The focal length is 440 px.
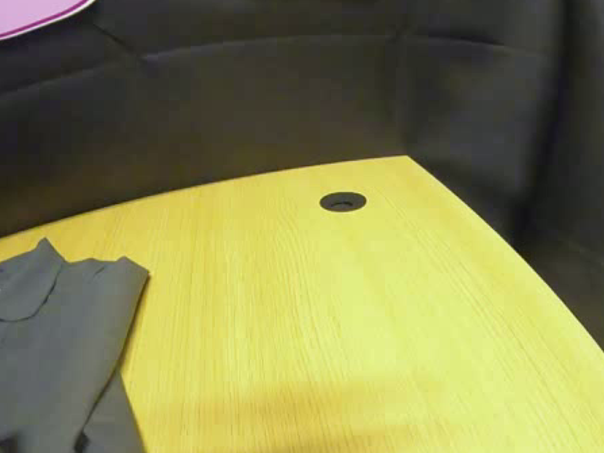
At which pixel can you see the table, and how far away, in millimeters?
(396, 383), 252 millimeters

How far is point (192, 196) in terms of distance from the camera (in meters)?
0.578

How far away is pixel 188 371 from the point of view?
278 millimetres

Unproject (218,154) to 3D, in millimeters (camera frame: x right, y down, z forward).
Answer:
(-109, -114, 578)

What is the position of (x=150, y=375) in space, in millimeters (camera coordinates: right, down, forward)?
(-109, 119, 279)

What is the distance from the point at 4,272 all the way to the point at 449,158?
2.072 feet

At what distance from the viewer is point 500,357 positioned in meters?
0.263

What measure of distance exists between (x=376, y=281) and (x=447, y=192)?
217 mm

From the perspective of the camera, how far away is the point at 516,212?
631mm

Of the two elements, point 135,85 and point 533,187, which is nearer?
point 135,85

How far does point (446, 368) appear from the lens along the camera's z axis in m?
0.259

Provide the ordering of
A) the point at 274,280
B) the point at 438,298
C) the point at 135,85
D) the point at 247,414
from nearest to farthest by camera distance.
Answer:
the point at 247,414 → the point at 438,298 → the point at 274,280 → the point at 135,85

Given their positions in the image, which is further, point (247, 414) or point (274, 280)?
point (274, 280)

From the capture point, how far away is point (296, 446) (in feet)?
0.699

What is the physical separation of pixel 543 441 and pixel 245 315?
24.2 centimetres

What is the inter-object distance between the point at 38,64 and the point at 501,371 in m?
0.571

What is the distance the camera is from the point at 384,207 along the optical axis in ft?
1.604

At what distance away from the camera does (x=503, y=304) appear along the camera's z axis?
12.38 inches
